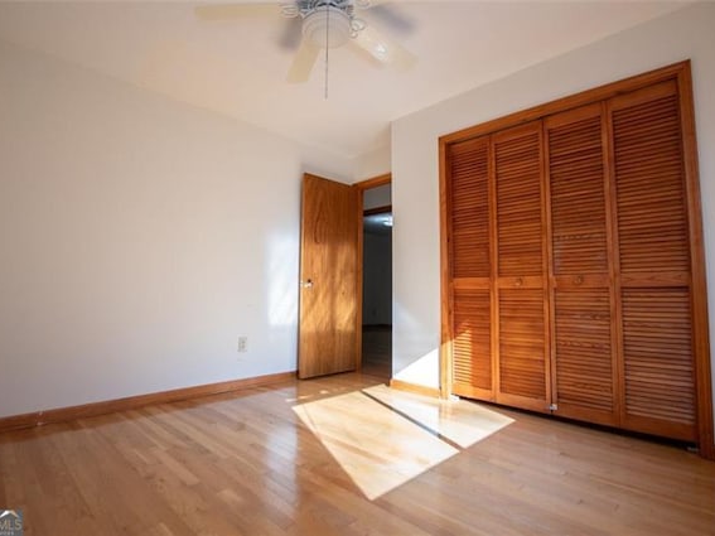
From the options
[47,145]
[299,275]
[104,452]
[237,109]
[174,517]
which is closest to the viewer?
[174,517]

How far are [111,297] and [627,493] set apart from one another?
10.1 ft

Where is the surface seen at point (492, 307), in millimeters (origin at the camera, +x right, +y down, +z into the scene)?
(982, 286, 2784)

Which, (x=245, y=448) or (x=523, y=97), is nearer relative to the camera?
(x=245, y=448)

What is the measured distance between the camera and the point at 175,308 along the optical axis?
2.90 meters

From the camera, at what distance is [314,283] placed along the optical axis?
3.83 metres

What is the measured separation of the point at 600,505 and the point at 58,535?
194cm

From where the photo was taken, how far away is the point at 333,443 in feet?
6.74

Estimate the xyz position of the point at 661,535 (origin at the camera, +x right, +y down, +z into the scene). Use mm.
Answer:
(1012, 892, 1286)

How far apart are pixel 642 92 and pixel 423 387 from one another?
2.44 metres

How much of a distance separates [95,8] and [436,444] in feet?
9.87

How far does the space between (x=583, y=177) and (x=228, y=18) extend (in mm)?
2218

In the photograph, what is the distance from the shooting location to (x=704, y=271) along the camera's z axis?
1949mm

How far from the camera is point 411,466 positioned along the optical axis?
1.79 m

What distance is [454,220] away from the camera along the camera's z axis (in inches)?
120

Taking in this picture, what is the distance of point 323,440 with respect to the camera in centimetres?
209

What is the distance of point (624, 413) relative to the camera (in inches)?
86.3

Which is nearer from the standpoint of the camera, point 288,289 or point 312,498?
point 312,498

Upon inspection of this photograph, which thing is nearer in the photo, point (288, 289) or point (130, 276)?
point (130, 276)

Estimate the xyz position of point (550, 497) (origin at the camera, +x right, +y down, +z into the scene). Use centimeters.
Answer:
(77, 92, 153)

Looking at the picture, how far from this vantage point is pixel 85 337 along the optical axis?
2454mm

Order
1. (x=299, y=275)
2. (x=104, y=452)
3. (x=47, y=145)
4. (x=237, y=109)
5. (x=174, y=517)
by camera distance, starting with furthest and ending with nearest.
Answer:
(x=299, y=275), (x=237, y=109), (x=47, y=145), (x=104, y=452), (x=174, y=517)

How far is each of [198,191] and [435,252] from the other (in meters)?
2.01
